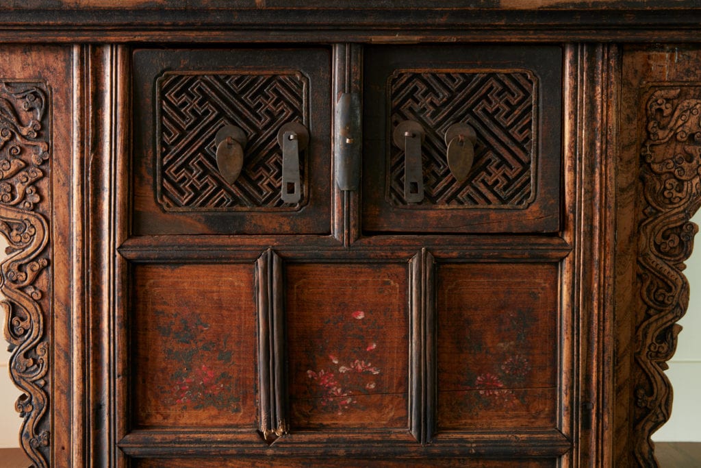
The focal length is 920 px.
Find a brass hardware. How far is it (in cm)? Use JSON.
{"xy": [348, 141], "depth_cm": 101.8}
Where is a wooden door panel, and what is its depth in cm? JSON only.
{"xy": [195, 127], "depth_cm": 103.4}
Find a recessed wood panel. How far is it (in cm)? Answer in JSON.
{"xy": [497, 347], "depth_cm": 103.9}
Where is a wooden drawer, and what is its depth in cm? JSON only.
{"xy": [495, 148], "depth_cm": 103.7}
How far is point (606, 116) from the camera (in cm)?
102.4
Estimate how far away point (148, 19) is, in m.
1.009
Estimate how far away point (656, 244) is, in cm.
103.7
